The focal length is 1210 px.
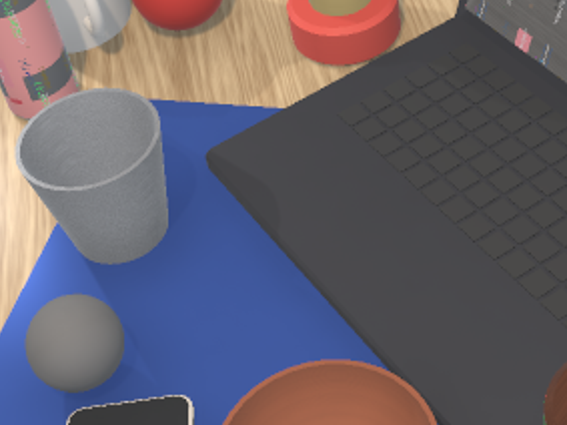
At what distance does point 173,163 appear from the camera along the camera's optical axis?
83.3 centimetres

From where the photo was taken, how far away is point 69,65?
878mm

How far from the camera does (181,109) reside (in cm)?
87.0

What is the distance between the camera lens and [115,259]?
77.4 cm

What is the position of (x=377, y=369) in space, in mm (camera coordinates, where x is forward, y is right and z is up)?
(643, 50, -83)

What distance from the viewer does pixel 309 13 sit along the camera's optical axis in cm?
86.6

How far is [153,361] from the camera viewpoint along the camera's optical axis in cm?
72.1

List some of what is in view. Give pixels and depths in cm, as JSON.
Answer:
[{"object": "cup", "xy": [91, 155], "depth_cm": 79.5}]

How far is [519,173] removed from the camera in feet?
2.488

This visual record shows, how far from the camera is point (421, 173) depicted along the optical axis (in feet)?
2.530
